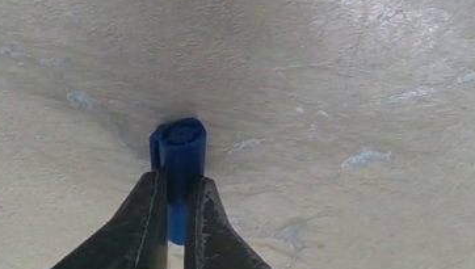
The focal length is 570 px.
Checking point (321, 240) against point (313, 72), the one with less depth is point (313, 72).
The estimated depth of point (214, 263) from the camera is 8.9 centimeters.
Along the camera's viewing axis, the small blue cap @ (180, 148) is 14.2 centimeters out.
